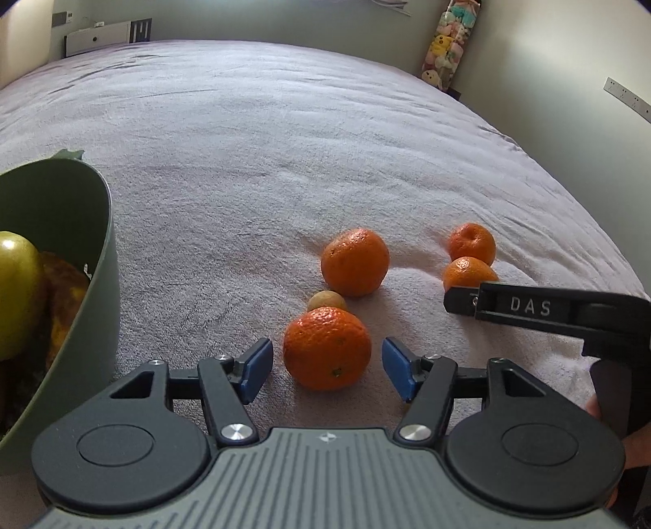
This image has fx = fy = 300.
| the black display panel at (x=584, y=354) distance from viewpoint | Not visible. |
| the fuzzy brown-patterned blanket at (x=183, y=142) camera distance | Not in frame. |
